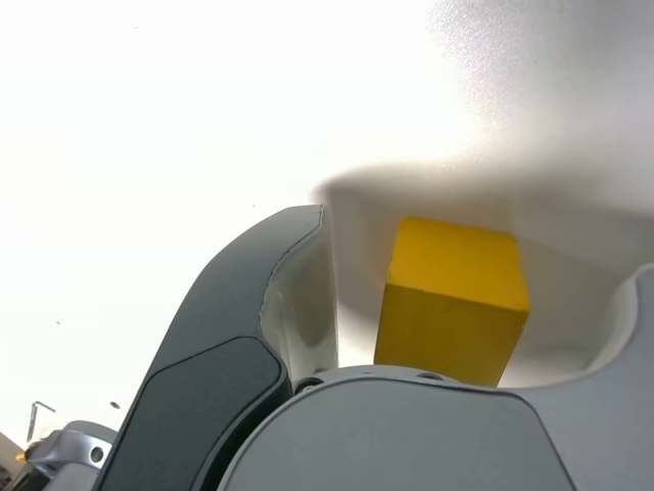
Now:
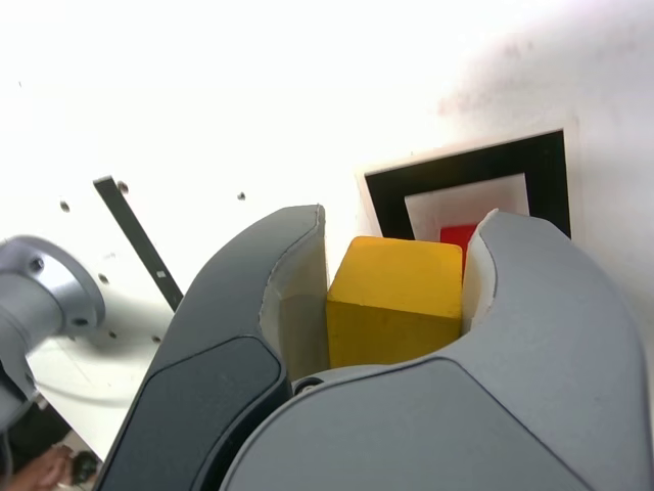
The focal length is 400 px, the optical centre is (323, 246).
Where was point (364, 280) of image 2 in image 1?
moved
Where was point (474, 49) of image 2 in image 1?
hidden
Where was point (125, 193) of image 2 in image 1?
hidden
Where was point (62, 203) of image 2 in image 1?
[112, 402]
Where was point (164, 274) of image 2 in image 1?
hidden
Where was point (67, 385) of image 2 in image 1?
out of view
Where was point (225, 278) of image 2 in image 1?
on the gripper
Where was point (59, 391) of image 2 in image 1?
out of view
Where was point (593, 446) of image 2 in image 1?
on the gripper
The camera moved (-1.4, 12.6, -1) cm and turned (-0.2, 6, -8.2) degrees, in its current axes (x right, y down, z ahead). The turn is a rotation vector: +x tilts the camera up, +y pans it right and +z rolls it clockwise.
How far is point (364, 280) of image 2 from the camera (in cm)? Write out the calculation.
Match in image 1: it moved, so can't triangulate
Estimated depth ≈ 12.3 cm
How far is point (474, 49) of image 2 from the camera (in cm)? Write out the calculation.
Match in image 1: hidden, so can't triangulate
Estimated depth ≈ 17.7 cm
